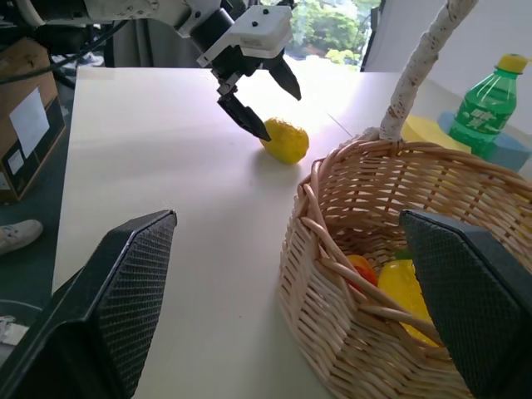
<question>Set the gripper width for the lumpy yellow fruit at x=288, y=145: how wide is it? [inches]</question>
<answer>Something like 2 in.</answer>
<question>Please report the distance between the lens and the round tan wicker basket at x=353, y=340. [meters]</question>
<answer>It's roughly 0.17 m from the lens.</answer>
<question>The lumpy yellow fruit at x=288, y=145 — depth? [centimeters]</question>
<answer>Around 40 cm.</answer>
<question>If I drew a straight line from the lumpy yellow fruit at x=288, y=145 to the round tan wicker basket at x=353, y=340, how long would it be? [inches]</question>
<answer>Roughly 11 in.</answer>
